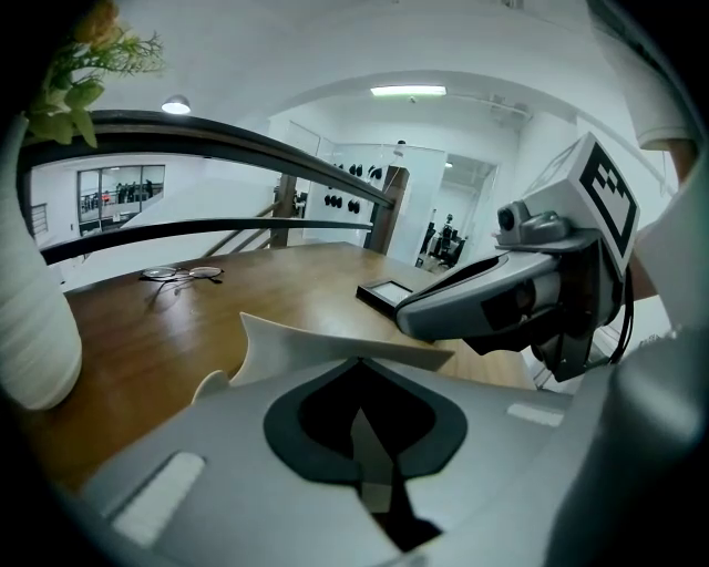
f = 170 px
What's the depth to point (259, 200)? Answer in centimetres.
Approximately 170.2 centimetres.
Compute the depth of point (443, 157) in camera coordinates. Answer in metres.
The camera is 2.345 metres from point (443, 157).
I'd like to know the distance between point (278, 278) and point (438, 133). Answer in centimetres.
That's roughly 357.9 centimetres.
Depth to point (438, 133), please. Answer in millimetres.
2178 millimetres from the camera.
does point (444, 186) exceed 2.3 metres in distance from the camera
Yes.
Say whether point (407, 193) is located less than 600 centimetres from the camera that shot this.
Yes.
